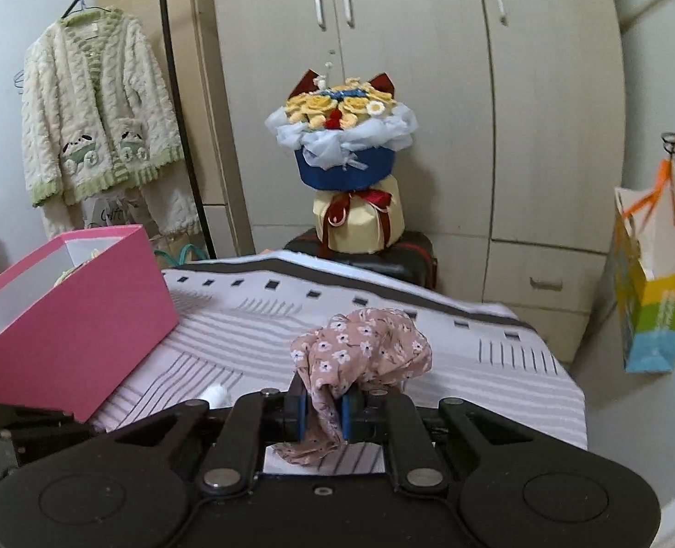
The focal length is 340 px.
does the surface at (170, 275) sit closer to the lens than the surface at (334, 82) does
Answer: Yes.
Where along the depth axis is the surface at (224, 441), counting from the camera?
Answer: 6.6 centimetres.
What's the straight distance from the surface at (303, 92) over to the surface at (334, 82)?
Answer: 15.8 centimetres.
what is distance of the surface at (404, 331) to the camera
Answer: 13.9 centimetres.
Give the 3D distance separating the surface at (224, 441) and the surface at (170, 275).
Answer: 45.8 centimetres.
